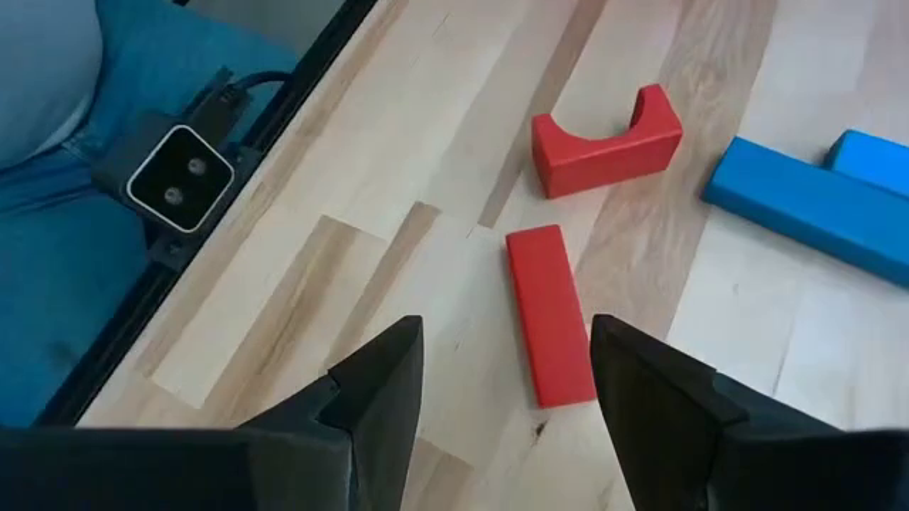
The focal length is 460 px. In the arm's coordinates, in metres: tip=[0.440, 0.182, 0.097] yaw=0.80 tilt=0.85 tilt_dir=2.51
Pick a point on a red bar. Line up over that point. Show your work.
Red bar: pixel (550, 334)
Where the gripper would land: (522, 404)
Error right in the picture ≈ 0.012 m
Error up in the picture ≈ 0.025 m
Picture right, in the arm's axes = (cos(yaw), sin(yaw)) = (cos(0.80), sin(0.80)) = (0.697, 0.717)
Picture up, in the arm's axes = (-sin(yaw), cos(yaw)) = (-0.717, 0.697)
Move = error right * picture right + error up * picture up = 0.012 * (0.697, 0.717) + 0.025 * (-0.717, 0.697) = (-0.010, 0.026) m
Goal = tip + move = (0.440, 0.182) + (-0.010, 0.026) = (0.430, 0.208) m
Distance to move = sqrt((-0.010)^2 + 0.026^2) = 0.028 m
Already lined up (within 0.02 m)? 0.028 >= 0.02, so no
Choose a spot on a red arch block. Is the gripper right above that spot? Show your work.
Red arch block: pixel (607, 142)
Where the gripper would land: (522, 404)
Error right in the picture ≈ 0.043 m
Error up in the picture ≈ 0.103 m
Picture right, in the arm's axes = (cos(yaw), sin(yaw)) = (cos(0.80), sin(0.80)) = (0.697, 0.717)
Picture up, in the arm's axes = (-sin(yaw), cos(yaw)) = (-0.717, 0.697)
Move = error right * picture right + error up * picture up = 0.043 * (0.697, 0.717) + 0.103 * (-0.717, 0.697) = (-0.044, 0.103) m
Goal = tip + move = (0.440, 0.182) + (-0.044, 0.103) = (0.396, 0.285) m
Distance to move = sqrt((-0.044)^2 + 0.103^2) = 0.112 m
Lined up (within 0.02 m)? 0.112 >= 0.02, so no
